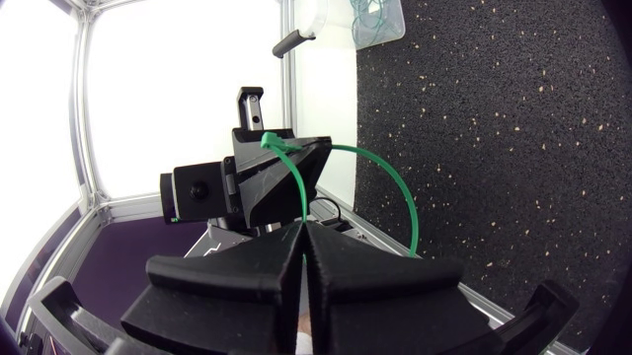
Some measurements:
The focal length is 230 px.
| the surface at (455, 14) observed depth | 198 mm |
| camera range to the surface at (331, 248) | 64 mm |
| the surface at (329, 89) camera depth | 548 mm |
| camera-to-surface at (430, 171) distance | 304 mm |
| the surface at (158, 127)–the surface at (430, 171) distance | 754 mm |
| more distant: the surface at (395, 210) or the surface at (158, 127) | the surface at (158, 127) |
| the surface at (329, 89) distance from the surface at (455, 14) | 378 mm |
